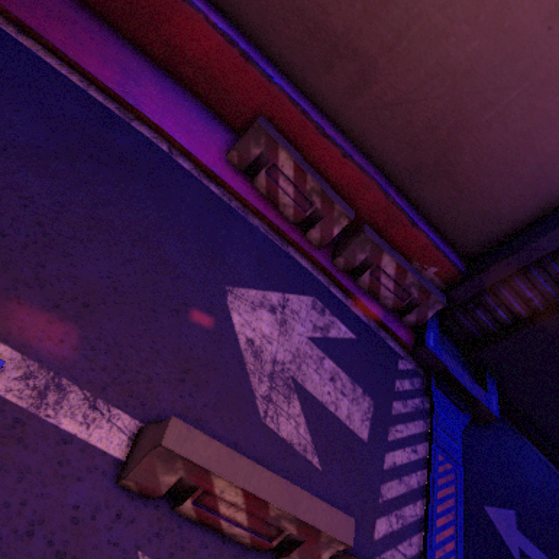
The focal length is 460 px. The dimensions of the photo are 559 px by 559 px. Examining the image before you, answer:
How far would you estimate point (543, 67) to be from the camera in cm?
829

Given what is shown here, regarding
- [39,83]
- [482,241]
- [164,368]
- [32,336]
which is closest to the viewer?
[32,336]

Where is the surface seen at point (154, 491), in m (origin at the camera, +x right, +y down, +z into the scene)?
(-1.23, 2.08, 4.35)

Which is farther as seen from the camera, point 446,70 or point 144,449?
point 446,70

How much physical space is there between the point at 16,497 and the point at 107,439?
0.95 m

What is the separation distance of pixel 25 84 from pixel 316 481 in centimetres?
671

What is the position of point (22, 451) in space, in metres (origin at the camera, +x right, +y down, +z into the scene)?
(-2.31, 1.55, 4.00)

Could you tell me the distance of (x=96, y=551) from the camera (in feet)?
12.9

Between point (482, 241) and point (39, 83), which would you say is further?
point (482, 241)

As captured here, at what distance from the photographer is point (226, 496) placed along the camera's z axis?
14.7ft

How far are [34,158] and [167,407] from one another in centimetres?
355

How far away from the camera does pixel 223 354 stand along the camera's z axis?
6.23m

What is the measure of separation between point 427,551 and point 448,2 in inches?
342

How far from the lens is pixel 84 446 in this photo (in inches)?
172

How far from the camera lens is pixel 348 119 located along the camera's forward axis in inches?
372

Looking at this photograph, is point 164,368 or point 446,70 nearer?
point 164,368

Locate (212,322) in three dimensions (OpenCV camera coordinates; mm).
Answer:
(-946, 621, 6405)

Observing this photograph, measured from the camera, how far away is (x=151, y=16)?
830 cm

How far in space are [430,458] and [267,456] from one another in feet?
12.3

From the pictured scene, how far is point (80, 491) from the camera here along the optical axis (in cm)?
412

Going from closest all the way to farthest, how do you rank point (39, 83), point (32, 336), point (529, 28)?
point (32, 336)
point (39, 83)
point (529, 28)

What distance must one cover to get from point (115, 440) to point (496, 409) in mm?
8416

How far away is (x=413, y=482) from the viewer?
7.43 metres
